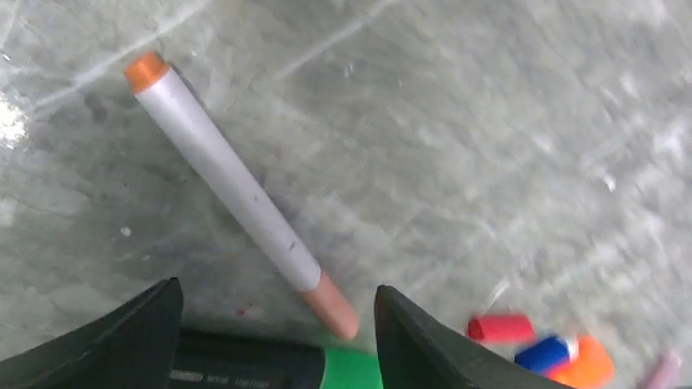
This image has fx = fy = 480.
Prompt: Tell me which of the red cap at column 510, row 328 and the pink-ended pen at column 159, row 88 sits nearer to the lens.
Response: It's the pink-ended pen.

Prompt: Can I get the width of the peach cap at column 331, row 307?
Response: Close to 1.2 centimetres.

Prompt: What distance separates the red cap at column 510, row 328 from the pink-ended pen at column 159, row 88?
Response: Just about 18.2 centimetres.

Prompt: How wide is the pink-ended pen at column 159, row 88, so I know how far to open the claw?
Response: 1.3 centimetres, roughly.

